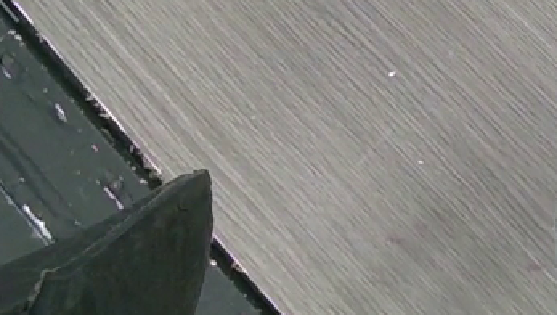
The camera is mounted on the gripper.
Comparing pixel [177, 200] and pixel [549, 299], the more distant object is pixel [549, 299].
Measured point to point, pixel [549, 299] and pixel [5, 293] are 308 mm apart.
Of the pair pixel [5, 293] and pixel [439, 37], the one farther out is pixel [439, 37].
